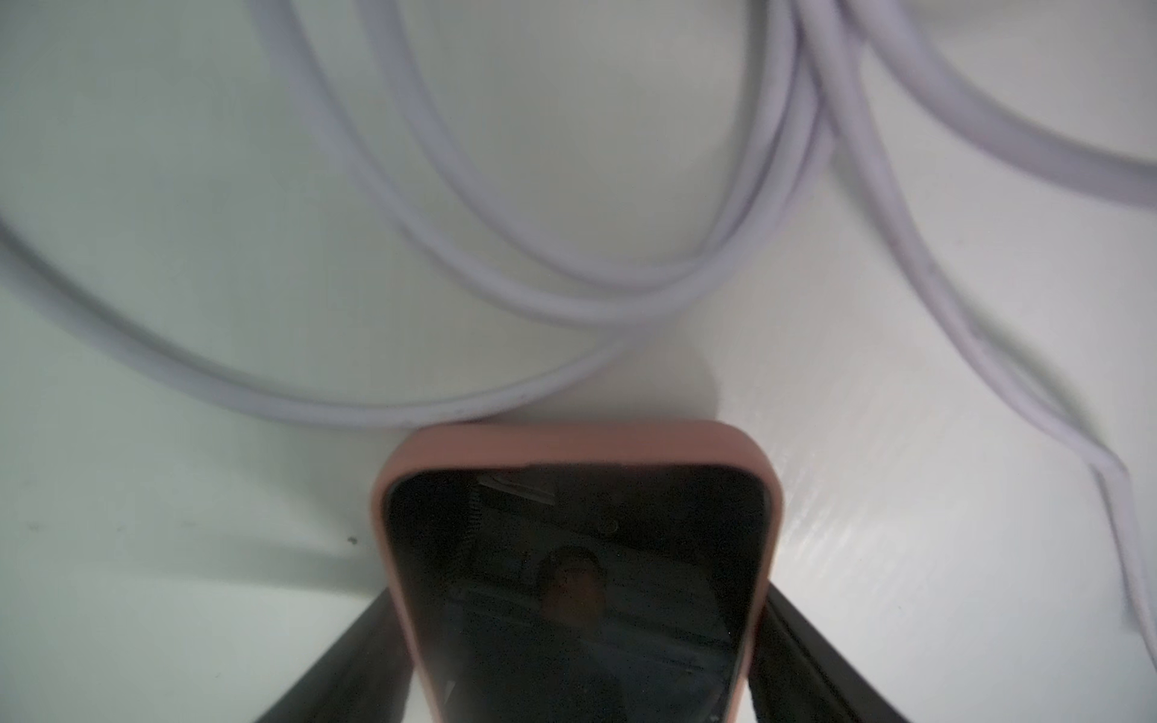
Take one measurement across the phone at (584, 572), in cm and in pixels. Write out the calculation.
Physical size ≈ 7.1 cm
Opposite edges: (387, 572), (768, 572)
Size in pixels = 768 - 387 = 381 px
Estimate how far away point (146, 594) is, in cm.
8.8
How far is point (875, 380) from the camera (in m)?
0.086
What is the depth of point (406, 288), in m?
0.069
